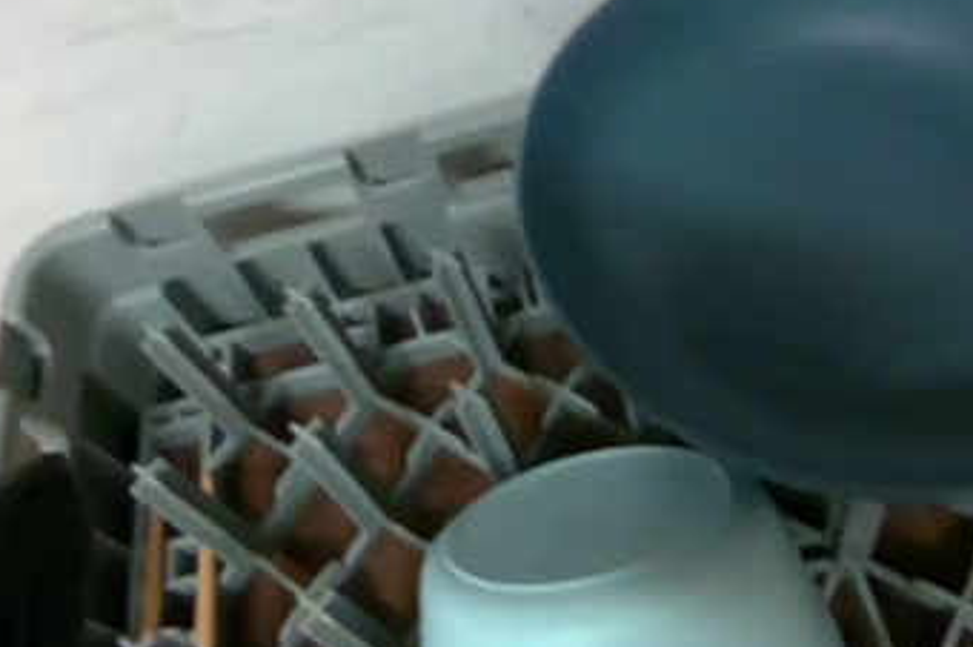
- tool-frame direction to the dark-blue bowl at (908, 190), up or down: Down.
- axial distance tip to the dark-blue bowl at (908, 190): 20.2 centimeters.
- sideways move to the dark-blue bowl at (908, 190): Right 12.6 centimeters.
